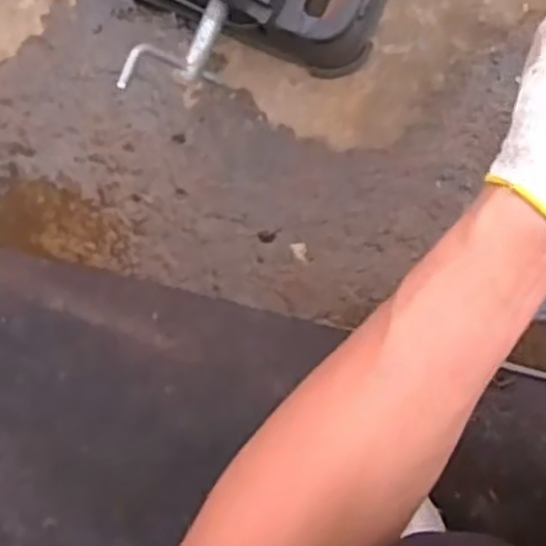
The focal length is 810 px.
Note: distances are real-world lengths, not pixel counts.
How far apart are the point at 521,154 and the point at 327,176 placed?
0.345m

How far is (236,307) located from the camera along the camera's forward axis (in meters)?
0.695

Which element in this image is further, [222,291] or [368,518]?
[222,291]

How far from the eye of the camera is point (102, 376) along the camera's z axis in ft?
2.350

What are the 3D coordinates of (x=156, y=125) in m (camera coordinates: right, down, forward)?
(-0.096, -0.126, 0.705)

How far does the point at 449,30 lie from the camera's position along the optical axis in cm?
65.7

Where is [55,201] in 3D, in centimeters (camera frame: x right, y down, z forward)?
(-17.8, -6.3, 72.0)

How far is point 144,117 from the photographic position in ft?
2.315

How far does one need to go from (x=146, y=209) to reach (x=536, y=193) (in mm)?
428

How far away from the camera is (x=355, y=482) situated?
391mm

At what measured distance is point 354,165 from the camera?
0.682 m

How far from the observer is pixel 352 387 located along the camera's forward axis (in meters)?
0.395

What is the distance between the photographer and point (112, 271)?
0.718 m

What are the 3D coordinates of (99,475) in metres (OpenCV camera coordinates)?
(-0.132, 0.156, 0.717)

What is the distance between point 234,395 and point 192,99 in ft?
0.806

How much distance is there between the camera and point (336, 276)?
2.280 feet

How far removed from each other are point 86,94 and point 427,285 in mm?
439

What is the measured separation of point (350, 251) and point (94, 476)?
0.269m

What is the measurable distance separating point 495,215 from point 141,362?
41.7 cm

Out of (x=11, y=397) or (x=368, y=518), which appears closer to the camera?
(x=368, y=518)
